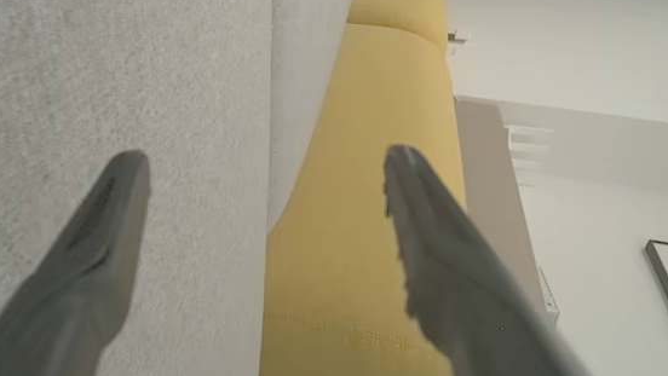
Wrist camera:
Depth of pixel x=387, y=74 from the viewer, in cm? Around 148.9 cm.
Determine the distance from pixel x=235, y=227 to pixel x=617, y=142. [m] Best guess: 2.075 m.
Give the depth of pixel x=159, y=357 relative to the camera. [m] That's 0.264 m.
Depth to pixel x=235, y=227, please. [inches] It's about 14.1 in away.
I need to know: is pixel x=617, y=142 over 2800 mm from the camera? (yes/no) no
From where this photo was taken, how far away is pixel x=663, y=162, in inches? 86.0 in, roughly.
